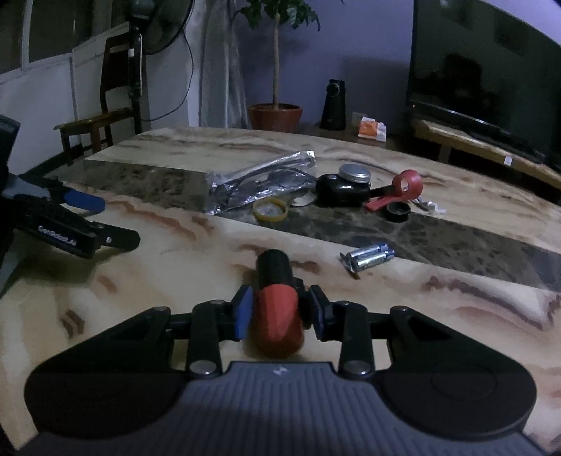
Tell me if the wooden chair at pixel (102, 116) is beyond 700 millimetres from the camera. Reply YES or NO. YES.
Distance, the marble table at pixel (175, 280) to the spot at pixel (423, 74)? 1196 millimetres.
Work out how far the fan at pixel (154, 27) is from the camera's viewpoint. 788 millimetres.
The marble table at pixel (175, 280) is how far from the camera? 194 millimetres.
